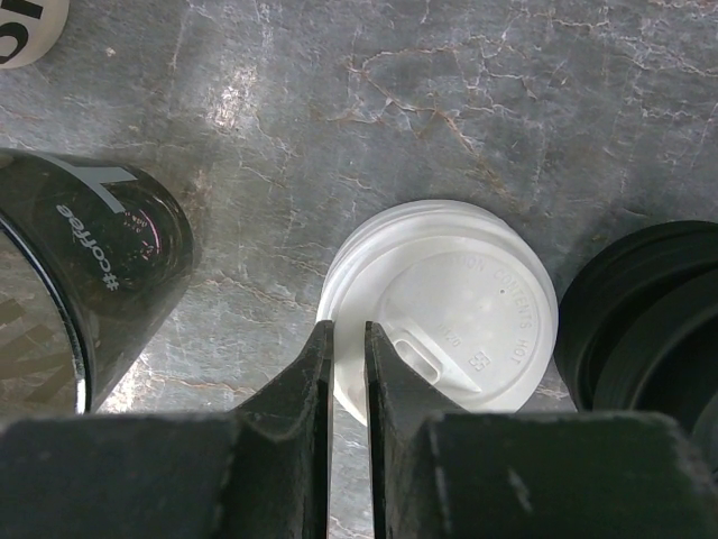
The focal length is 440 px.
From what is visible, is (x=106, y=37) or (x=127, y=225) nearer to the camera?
(x=127, y=225)

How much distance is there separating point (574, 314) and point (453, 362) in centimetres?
4.9

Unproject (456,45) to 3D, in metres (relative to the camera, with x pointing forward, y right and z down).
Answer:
(0.149, 0.034, -0.077)

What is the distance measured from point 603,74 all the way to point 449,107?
2.09 inches

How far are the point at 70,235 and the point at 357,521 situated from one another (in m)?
0.191

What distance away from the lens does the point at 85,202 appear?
0.106 meters

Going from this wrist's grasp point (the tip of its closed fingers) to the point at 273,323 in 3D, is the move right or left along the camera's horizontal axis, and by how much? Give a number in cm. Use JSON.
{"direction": "left", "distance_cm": 3.3}

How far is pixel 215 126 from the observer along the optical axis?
0.161 m

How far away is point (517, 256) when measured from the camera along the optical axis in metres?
0.146

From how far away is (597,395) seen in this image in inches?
5.45

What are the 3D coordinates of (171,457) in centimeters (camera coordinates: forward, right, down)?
(3.2, -1.4, 1.4)

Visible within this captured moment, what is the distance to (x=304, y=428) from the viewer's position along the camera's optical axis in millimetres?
70

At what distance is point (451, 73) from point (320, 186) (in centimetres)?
6.1

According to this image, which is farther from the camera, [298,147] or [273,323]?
[273,323]

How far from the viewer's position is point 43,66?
157 millimetres

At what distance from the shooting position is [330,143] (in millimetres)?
161

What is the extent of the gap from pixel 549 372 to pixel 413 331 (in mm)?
74

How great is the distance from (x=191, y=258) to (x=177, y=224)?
0.055 feet

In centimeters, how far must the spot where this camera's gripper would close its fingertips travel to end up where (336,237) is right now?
4.1

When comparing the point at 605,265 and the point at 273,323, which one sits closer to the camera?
the point at 605,265

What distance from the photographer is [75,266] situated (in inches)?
3.50

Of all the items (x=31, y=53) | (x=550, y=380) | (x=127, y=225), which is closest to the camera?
(x=127, y=225)

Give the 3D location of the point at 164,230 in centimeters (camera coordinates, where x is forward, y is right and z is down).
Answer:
(14.1, -6.2, -1.3)

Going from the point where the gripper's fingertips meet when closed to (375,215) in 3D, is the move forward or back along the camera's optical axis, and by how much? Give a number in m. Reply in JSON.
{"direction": "forward", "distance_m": 0.020}

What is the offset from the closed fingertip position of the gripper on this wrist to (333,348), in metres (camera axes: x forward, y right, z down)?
(0.002, -0.006, 0.006)

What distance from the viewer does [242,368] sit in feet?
0.631

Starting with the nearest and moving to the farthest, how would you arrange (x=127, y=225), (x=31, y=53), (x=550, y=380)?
(x=127, y=225), (x=31, y=53), (x=550, y=380)
